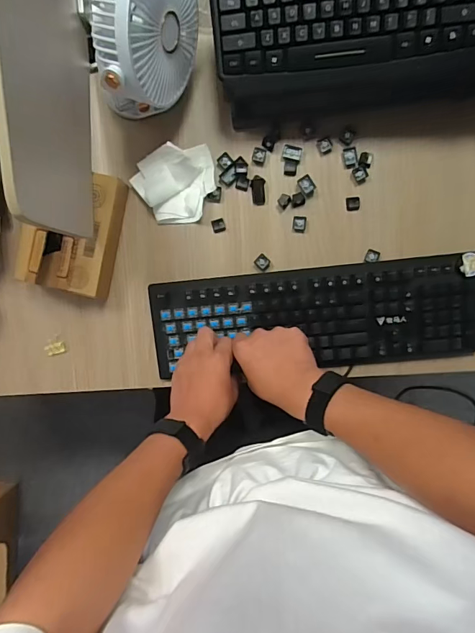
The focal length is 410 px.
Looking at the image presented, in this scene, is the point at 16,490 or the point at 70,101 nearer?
the point at 70,101

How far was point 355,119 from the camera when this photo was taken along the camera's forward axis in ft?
1.830

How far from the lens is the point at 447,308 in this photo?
57.2cm

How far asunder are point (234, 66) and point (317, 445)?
0.446 m

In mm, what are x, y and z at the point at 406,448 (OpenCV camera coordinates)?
(155, 120, 378)

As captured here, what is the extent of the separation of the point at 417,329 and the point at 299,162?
11.35 inches

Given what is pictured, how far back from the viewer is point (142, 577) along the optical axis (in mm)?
387

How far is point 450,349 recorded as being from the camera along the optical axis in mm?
587

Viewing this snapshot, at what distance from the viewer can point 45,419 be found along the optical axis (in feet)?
4.441

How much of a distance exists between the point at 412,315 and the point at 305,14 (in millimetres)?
392

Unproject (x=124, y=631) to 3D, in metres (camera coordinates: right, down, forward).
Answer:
(-0.089, 0.248, 0.327)

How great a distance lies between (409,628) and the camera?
23.0cm

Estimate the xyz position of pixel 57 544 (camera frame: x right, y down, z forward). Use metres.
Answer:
(-0.143, 0.181, 0.330)

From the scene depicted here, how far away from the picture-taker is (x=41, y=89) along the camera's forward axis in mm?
502

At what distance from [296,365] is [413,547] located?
222 millimetres

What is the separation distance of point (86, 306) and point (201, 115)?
1.052 ft

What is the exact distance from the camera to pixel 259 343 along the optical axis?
50.0 centimetres

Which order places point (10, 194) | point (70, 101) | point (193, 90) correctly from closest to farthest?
point (10, 194) → point (70, 101) → point (193, 90)

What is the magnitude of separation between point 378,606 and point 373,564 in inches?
1.19

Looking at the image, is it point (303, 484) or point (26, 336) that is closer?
point (303, 484)

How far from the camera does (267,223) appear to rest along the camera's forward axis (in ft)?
1.945

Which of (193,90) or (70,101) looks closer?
(70,101)

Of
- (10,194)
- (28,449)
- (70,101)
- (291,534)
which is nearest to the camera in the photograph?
(291,534)
